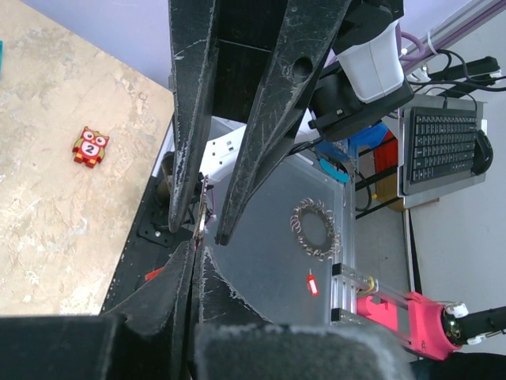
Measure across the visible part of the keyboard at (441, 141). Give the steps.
Actual span ≈ 13.1 cm
Edges: (439, 177), (443, 108)
Apparent span = √((443 - 439)² + (177 - 108)²) = 69 px
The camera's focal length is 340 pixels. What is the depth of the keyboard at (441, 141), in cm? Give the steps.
Distance from the camera = focal length × actual span / apparent span = 340 × 13.1 / 69 = 64.6 cm
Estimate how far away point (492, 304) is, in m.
1.99
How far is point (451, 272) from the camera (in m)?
2.28
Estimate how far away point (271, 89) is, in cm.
13.6
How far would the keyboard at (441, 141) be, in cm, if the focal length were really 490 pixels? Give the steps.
Distance from the camera = focal length × actual span / apparent span = 490 × 13.1 / 69 = 93.0 cm
